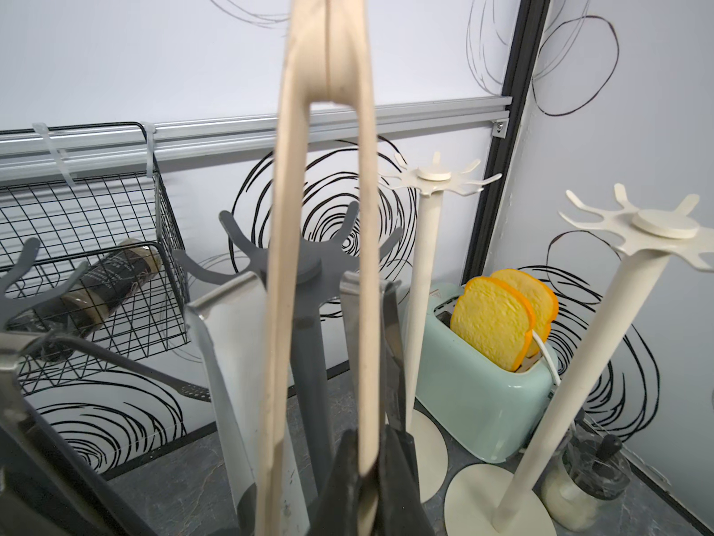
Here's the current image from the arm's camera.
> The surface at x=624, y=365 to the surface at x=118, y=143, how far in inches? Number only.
28.0
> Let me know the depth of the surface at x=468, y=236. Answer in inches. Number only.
25.1
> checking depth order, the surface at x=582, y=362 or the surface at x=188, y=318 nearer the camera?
surface at x=188, y=318
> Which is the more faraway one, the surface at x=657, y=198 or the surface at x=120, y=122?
surface at x=657, y=198
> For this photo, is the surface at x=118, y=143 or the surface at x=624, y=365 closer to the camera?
surface at x=118, y=143
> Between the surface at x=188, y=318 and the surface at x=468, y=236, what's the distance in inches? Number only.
24.3
